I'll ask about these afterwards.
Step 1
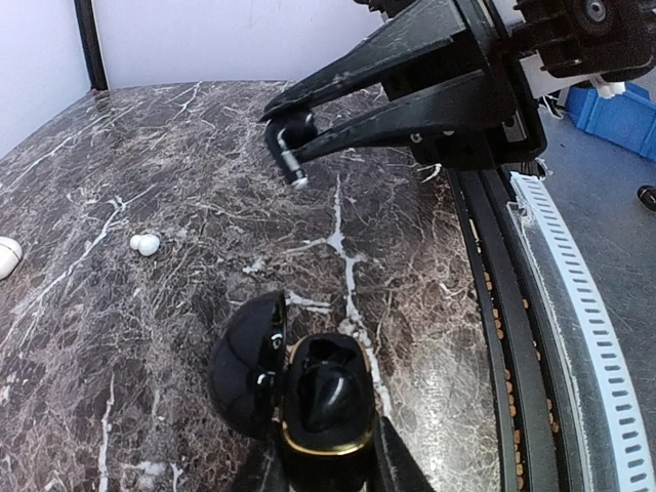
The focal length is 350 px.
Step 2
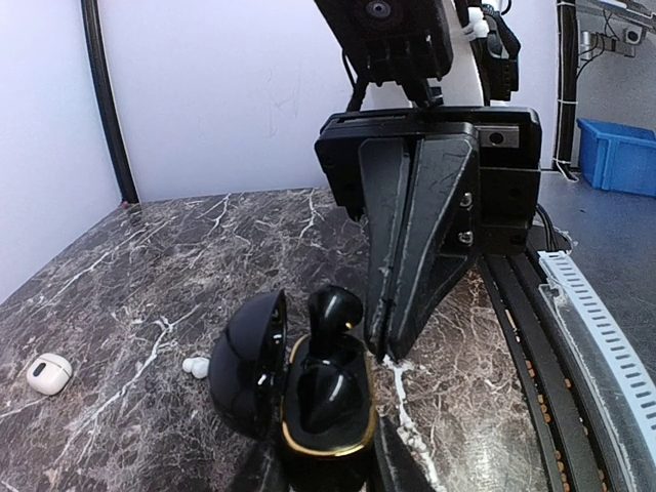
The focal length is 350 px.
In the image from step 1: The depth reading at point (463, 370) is 20 cm.
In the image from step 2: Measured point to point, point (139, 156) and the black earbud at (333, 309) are 83 cm apart.
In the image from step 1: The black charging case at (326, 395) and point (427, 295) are 19 cm apart.
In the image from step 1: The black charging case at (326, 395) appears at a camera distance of 7 cm.
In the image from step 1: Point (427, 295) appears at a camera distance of 25 cm.
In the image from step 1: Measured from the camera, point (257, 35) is 60 cm away.
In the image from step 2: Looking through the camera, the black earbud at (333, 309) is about 10 cm away.
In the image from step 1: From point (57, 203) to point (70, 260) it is 12 cm.
